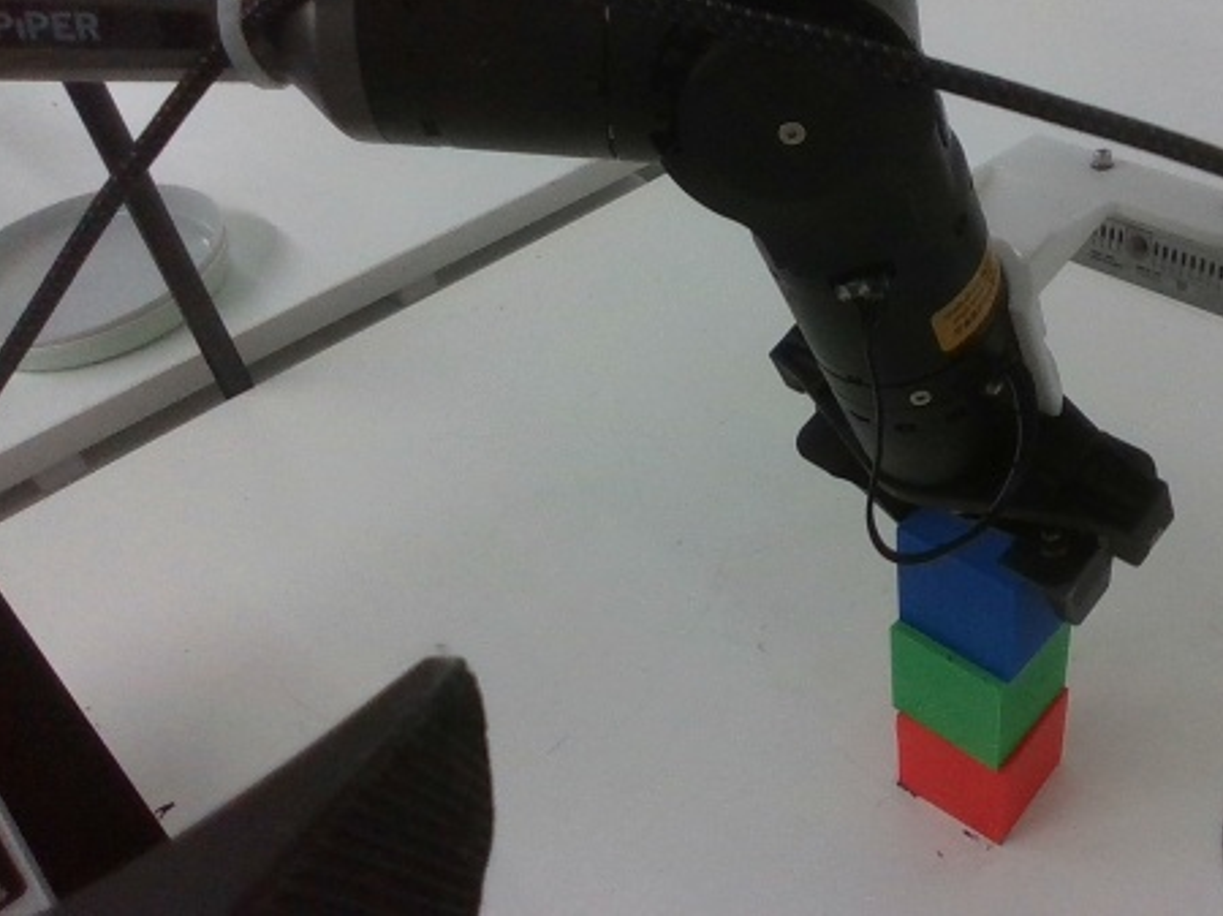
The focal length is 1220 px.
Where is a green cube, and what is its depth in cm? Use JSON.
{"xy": [985, 710], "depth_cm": 44.9}
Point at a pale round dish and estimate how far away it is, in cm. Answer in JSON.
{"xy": [115, 316], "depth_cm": 77.5}
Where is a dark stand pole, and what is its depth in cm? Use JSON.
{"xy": [161, 226], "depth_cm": 66.5}
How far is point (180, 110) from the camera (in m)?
0.26
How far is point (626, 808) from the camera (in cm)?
52.7
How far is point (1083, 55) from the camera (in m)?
0.72
